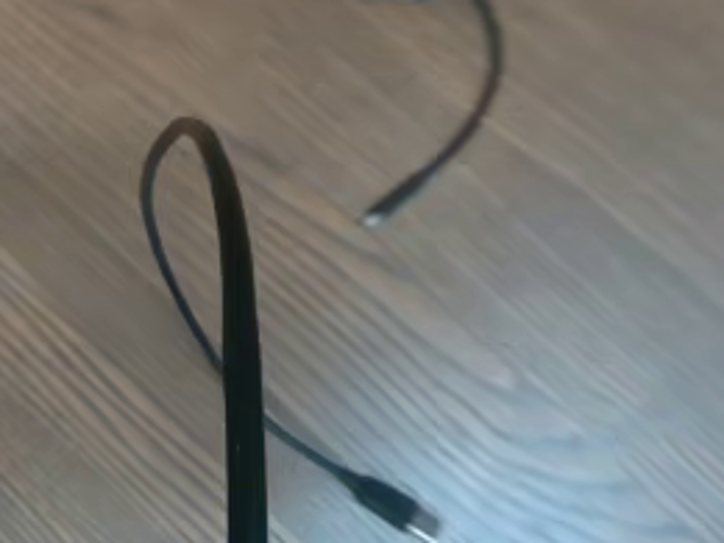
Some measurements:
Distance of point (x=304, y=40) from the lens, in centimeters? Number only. 44
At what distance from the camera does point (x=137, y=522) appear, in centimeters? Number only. 40
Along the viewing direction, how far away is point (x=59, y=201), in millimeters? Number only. 417
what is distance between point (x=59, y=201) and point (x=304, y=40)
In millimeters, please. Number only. 141
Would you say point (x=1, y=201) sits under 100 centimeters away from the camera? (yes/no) yes
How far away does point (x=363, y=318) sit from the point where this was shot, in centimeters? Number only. 42
